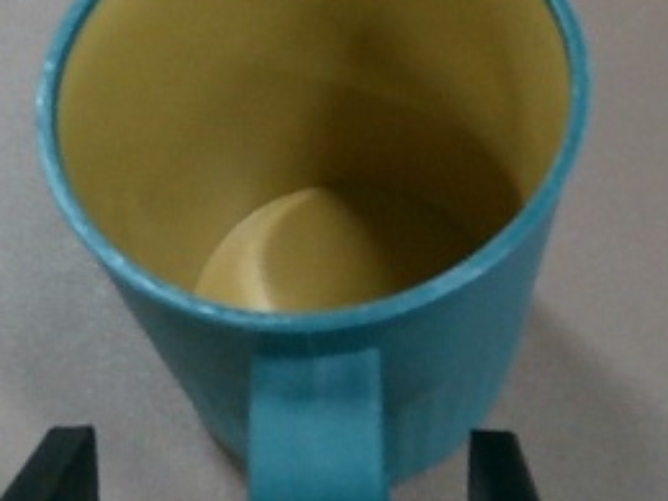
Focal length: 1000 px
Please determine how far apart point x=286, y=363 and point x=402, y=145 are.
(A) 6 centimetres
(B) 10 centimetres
B
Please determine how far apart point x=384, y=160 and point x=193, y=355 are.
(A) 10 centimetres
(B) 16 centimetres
A
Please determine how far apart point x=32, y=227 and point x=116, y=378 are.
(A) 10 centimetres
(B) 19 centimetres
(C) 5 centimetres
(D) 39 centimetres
C
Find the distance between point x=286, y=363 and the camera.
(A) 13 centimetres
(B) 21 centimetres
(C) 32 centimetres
A
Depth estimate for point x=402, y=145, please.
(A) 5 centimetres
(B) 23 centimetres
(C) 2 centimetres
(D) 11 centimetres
B
